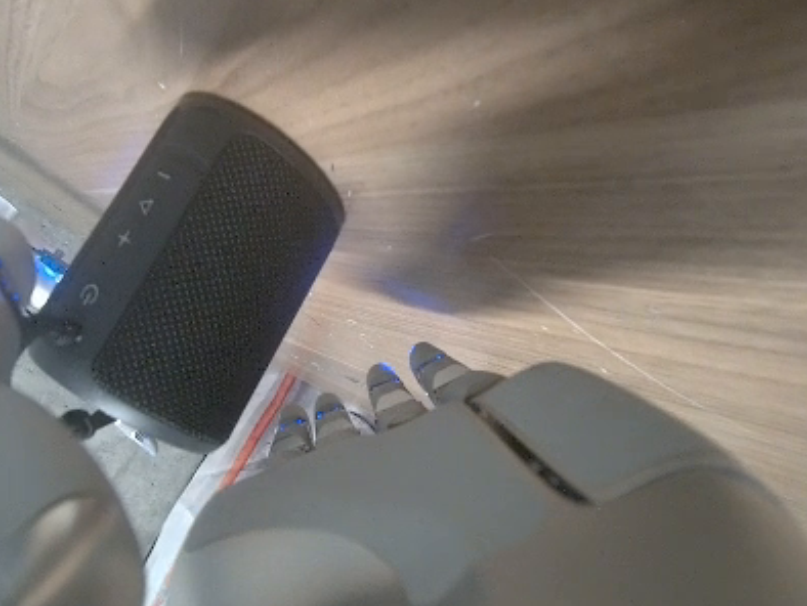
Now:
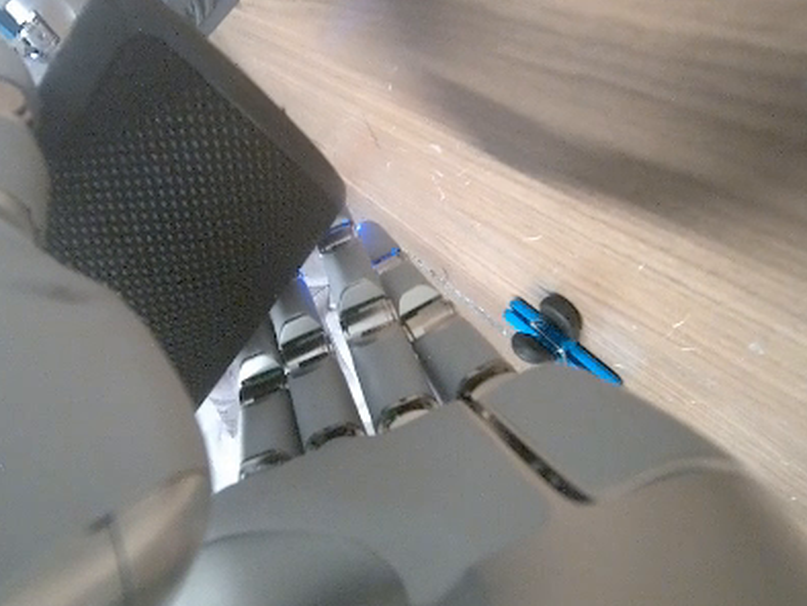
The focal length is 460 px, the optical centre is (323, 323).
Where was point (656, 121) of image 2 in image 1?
[433, 297]
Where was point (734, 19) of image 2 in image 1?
[426, 262]
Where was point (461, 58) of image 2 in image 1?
[337, 278]
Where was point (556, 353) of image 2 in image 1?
hidden
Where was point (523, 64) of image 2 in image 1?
[366, 279]
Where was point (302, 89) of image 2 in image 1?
hidden
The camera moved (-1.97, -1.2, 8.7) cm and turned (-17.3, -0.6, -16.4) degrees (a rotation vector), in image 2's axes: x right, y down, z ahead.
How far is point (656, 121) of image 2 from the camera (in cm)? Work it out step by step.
Match in image 1: (433, 297)
Lens distortion: small, but non-square pixels can throw off triangulation
Depth by eye ≈ 11.4 cm
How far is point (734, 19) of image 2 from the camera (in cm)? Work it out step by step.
Match in image 1: (426, 262)
Lens distortion: small, but non-square pixels can throw off triangulation
Depth by eye ≈ 8.4 cm
